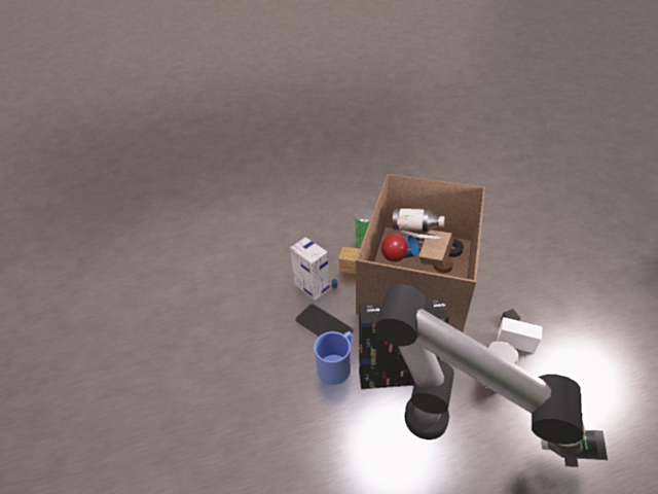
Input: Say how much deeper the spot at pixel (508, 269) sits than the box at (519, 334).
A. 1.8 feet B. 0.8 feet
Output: B.
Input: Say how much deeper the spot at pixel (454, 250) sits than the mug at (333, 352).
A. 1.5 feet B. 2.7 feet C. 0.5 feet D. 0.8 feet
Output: D.
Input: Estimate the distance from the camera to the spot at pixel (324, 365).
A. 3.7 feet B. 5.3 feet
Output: A.
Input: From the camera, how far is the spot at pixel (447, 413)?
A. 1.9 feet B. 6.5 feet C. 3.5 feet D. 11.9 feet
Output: C.
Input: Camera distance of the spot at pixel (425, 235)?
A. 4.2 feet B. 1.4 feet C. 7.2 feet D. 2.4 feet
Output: A.
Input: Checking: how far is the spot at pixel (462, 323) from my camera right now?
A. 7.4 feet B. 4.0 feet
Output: B.
